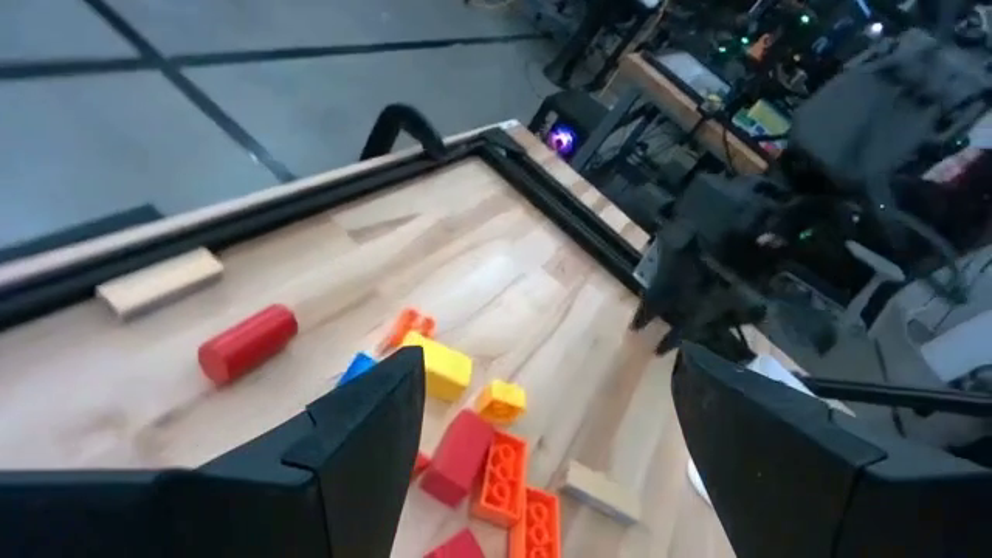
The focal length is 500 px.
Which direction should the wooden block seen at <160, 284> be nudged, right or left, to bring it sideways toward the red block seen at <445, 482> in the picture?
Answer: right
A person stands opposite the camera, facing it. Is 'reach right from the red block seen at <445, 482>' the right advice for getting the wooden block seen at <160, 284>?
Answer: yes
